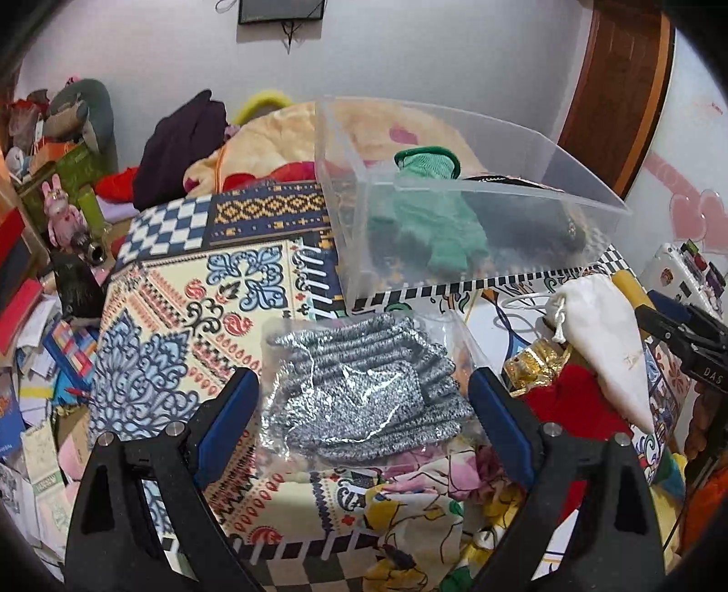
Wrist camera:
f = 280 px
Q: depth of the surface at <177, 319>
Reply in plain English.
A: It's about 135 millimeters away.
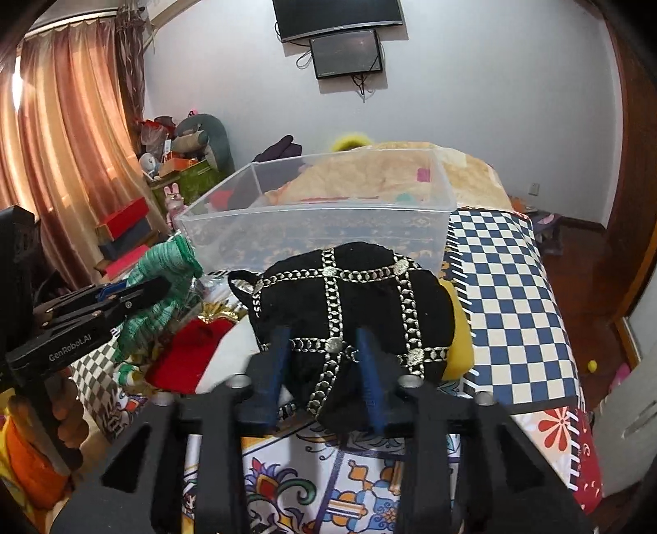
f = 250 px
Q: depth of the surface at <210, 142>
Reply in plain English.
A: It's about 1507 millimeters away.
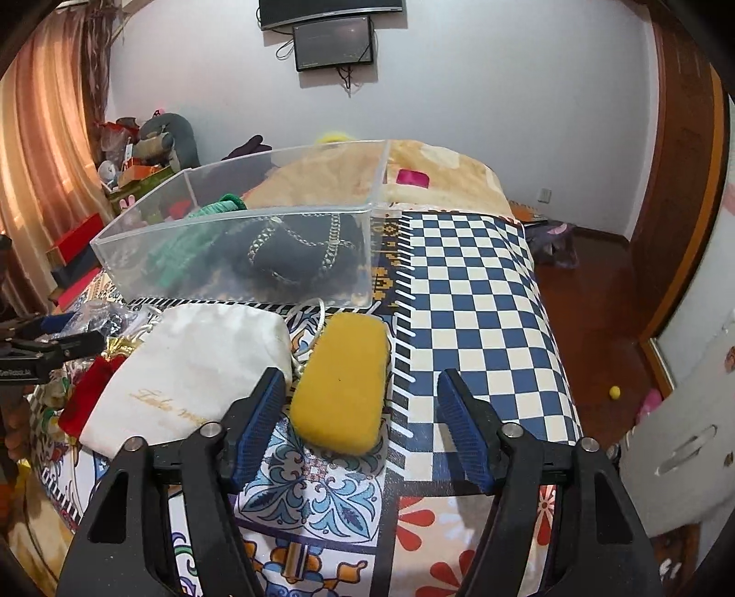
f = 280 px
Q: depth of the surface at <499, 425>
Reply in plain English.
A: It's about 76 millimeters away.
